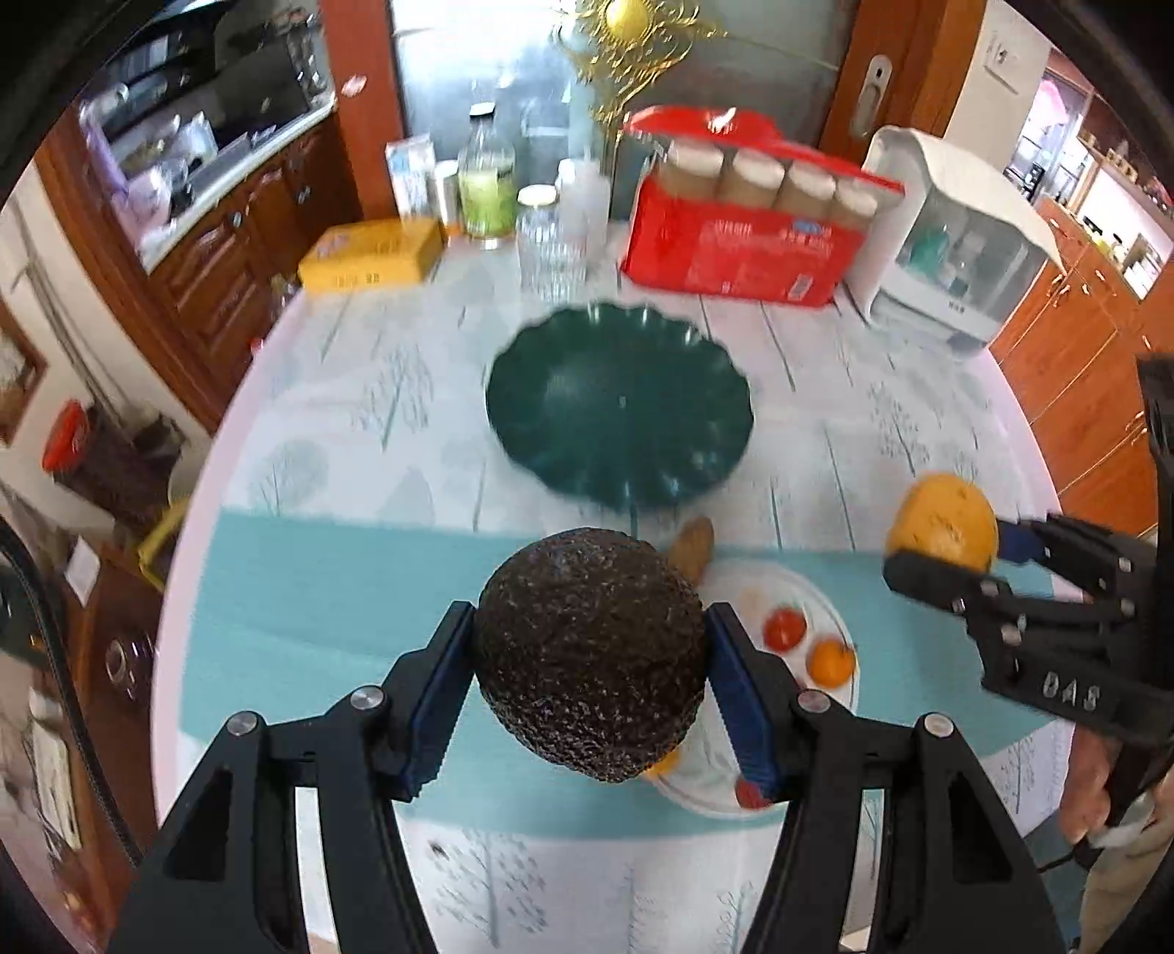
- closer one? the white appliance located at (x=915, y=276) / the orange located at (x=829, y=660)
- The orange.
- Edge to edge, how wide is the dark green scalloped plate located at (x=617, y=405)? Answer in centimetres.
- 24.2 centimetres.
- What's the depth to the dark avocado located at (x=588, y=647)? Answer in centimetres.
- 8.6 centimetres.
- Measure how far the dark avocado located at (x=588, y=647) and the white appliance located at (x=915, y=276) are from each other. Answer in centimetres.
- 61.1 centimetres.
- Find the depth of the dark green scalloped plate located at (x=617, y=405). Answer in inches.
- 16.1 inches.
